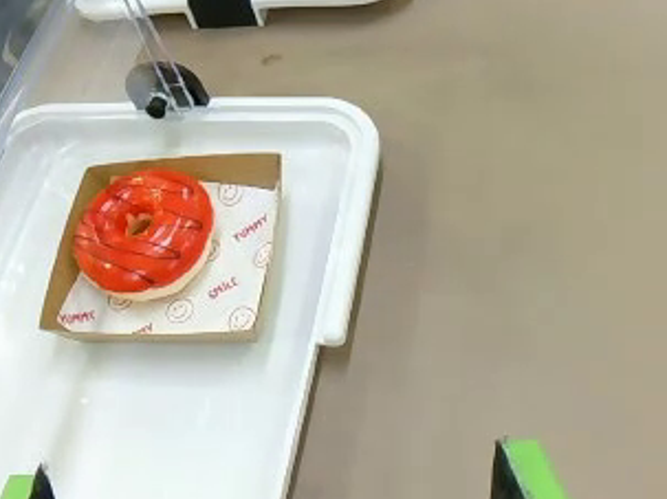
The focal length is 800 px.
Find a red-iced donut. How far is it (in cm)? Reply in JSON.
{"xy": [146, 231], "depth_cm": 49.9}
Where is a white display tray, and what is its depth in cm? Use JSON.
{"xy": [163, 440], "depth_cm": 45.0}
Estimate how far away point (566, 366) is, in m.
0.42
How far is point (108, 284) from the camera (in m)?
0.49
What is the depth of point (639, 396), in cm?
40.0
